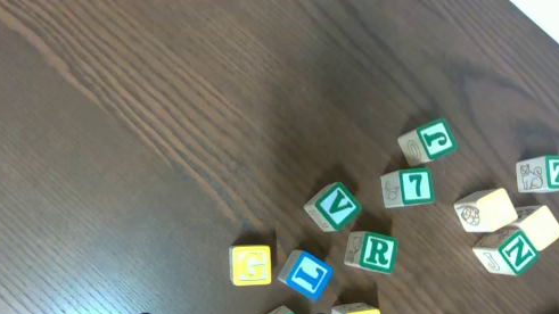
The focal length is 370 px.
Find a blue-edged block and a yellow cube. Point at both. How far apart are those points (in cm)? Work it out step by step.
Blue-edged block: at (306, 272), depth ≈ 29.5 cm
Yellow cube: at (251, 261), depth ≈ 29.1 cm
Offset across the image ≈ 4.6 cm
Depth offset = 29.5 - 29.1 = 0.4 cm
Distance = √(offset across the image² + depth offset²) = √(4.6² + 0.4²) = 4.6 cm
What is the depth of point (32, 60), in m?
0.318
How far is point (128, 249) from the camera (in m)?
0.313
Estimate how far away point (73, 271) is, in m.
0.307
